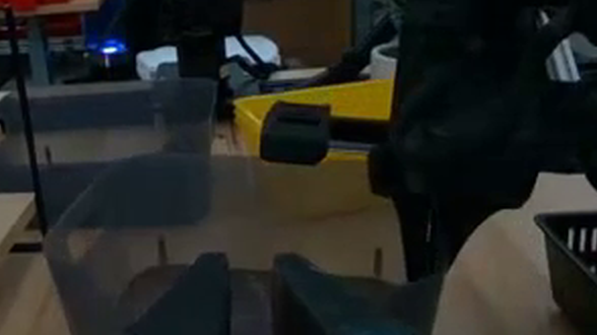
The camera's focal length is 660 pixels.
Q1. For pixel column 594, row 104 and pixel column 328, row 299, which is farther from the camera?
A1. pixel column 594, row 104

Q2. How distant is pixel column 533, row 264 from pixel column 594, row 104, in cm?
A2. 20.8 centimeters

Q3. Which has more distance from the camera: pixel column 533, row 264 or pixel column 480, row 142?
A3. pixel column 533, row 264

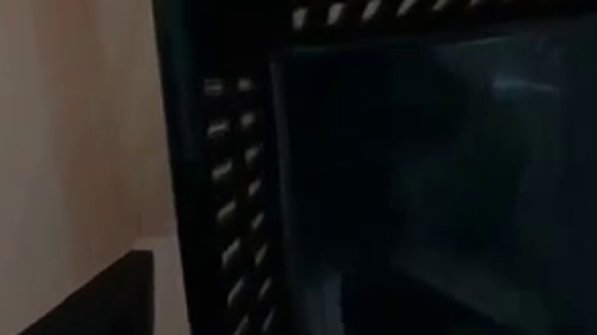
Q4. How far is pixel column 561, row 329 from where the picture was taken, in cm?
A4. 16.3 centimeters

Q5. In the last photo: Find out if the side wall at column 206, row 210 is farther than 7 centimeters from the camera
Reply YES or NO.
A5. YES

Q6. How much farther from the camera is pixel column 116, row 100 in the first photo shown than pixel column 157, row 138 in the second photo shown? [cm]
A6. 40.7 centimeters

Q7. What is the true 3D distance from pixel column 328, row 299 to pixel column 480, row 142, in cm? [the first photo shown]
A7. 18.7 centimeters

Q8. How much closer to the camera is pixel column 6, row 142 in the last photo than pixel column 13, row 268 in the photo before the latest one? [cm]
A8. 30.1 centimeters

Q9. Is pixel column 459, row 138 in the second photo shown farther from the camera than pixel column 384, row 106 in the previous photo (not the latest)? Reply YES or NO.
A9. NO

